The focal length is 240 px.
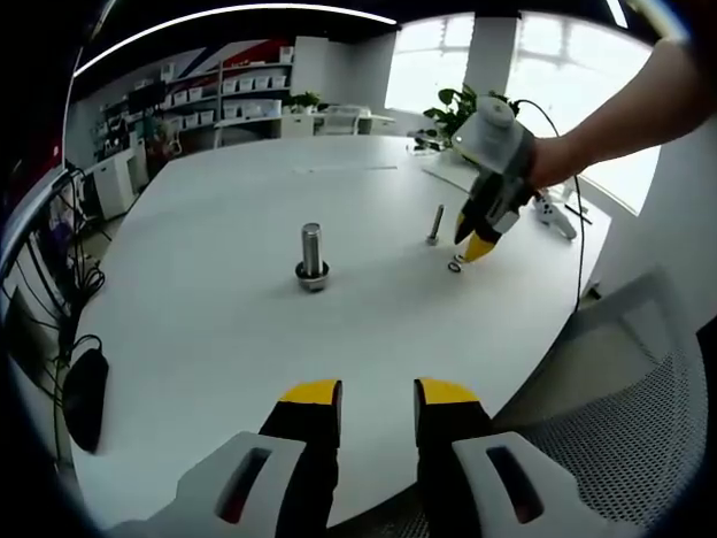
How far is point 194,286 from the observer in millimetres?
239

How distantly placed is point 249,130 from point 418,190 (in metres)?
5.162

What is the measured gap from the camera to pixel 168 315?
0.203 meters

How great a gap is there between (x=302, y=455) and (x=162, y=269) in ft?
1.075

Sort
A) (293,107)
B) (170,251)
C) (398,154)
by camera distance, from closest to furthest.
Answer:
1. (170,251)
2. (398,154)
3. (293,107)

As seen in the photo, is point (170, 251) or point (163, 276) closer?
point (163, 276)

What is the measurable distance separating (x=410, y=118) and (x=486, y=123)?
4.782 meters

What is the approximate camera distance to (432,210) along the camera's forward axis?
445mm

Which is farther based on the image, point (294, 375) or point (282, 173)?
point (282, 173)

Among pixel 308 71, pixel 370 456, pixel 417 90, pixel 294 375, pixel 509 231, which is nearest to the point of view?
pixel 370 456

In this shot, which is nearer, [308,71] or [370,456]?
[370,456]

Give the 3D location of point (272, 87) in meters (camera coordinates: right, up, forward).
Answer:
(-1.852, 3.777, 3.836)

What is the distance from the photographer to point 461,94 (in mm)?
753

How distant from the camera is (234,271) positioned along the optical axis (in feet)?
0.872

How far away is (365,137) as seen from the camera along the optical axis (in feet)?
3.556

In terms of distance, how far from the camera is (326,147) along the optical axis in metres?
0.817

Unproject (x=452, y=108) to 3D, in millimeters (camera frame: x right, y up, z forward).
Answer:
(376, 669, 797)

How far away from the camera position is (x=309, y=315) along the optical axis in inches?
9.00

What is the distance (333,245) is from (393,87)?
502.9 centimetres

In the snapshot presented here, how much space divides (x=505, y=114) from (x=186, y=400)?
37.8cm

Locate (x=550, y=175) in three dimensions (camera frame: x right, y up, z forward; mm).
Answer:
(212, 106, 193)

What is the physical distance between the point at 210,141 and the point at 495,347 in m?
5.605

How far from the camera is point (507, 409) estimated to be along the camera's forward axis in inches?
6.65
